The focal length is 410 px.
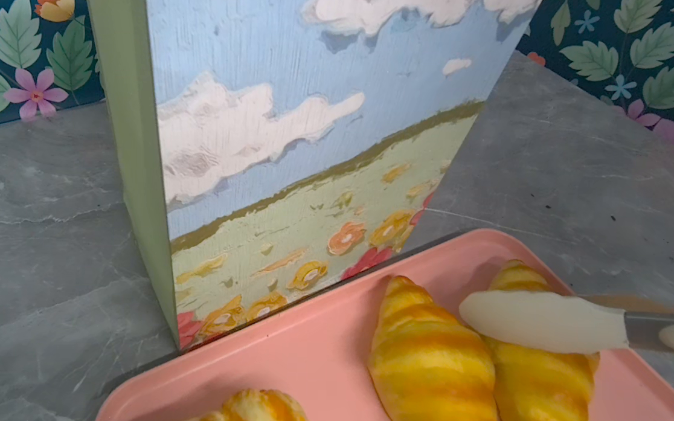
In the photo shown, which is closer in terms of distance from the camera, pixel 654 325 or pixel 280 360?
pixel 654 325

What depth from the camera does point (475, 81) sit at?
26.0cm

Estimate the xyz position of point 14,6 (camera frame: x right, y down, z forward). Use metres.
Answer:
(-0.310, -0.187, 0.339)

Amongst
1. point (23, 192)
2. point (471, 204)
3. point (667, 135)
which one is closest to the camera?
point (23, 192)

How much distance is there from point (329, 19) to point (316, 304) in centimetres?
20.6

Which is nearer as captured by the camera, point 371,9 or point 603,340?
point 371,9

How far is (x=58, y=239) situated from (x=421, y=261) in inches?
12.24

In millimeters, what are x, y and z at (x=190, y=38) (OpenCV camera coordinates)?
(-48, -52, 125)

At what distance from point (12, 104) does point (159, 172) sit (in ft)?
1.233

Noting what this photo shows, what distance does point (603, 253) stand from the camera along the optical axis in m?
0.450

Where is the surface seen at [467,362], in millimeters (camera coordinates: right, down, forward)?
(77, 89, 273)

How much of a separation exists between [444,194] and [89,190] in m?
0.354

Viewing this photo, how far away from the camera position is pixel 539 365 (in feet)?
0.972

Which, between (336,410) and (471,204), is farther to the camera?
(471,204)

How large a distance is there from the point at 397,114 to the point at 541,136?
39.4 centimetres

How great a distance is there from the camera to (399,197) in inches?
12.03

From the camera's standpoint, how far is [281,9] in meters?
0.142

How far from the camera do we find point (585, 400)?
296mm

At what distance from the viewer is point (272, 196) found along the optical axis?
0.684 feet

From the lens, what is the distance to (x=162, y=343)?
10.65 inches

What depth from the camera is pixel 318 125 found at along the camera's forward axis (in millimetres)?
195

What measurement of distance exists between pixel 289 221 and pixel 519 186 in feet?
1.096

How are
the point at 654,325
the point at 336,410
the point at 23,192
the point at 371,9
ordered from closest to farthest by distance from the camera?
the point at 371,9 → the point at 654,325 → the point at 336,410 → the point at 23,192
